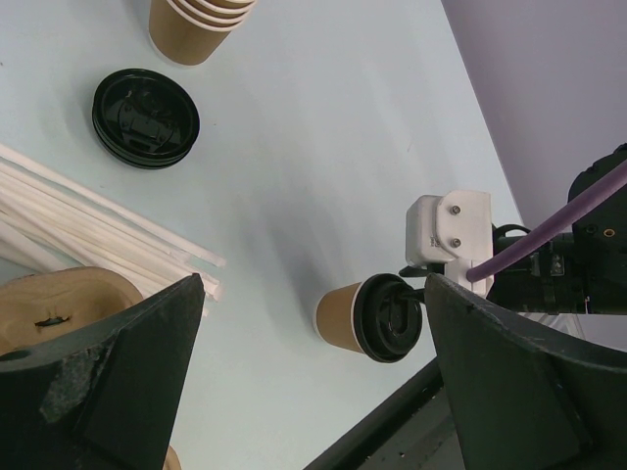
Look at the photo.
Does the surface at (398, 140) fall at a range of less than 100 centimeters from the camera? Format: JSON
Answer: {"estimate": true}
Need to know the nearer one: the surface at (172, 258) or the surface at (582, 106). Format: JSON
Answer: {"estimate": "surface at (172, 258)"}
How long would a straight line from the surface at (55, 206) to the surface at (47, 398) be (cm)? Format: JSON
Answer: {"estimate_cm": 32}
